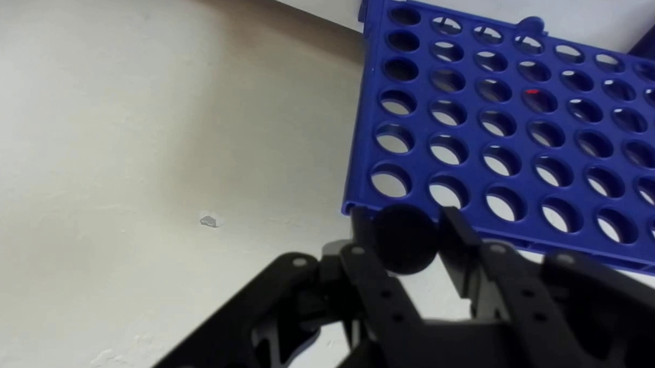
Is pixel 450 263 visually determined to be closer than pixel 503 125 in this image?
Yes

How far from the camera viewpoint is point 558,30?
1.206 ft

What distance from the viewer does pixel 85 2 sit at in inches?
14.81

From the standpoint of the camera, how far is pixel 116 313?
10.39 inches

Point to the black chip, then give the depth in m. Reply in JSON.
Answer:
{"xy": [404, 244], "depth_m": 0.170}

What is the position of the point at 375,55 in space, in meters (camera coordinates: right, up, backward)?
(0.033, 0.089, -0.274)

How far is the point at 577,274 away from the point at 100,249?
28.5cm

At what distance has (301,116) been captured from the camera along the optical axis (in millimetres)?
392

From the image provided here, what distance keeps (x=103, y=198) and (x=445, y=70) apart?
266mm

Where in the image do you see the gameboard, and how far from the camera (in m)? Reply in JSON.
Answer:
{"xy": [474, 134], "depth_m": 0.248}

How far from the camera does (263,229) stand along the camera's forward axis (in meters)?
0.325

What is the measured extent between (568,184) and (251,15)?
356 mm

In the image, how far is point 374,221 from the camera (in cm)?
17.3

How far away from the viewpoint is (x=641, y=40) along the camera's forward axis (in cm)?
35.3

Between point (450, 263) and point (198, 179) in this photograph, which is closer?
point (450, 263)

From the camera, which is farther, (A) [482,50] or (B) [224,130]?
(B) [224,130]

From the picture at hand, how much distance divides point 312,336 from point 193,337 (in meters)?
0.043

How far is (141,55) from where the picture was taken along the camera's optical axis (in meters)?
0.368

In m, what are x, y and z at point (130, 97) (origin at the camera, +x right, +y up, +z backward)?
(-0.169, 0.074, -0.344)
